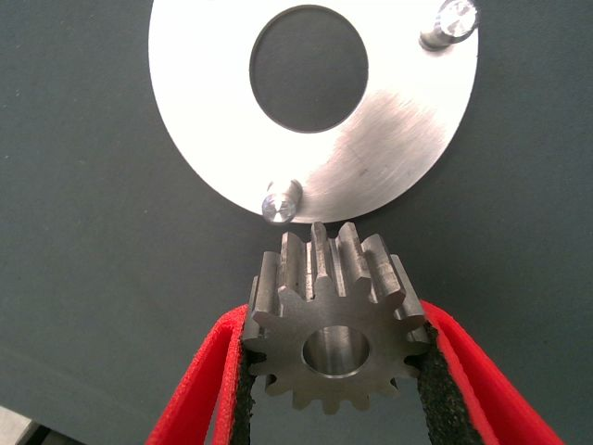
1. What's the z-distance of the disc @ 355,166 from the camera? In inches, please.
roughly 6.3in
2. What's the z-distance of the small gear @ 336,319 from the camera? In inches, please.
roughly 2.9in
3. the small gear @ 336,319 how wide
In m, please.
roughly 0.038m
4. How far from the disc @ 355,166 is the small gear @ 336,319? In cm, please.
roughly 10.0cm
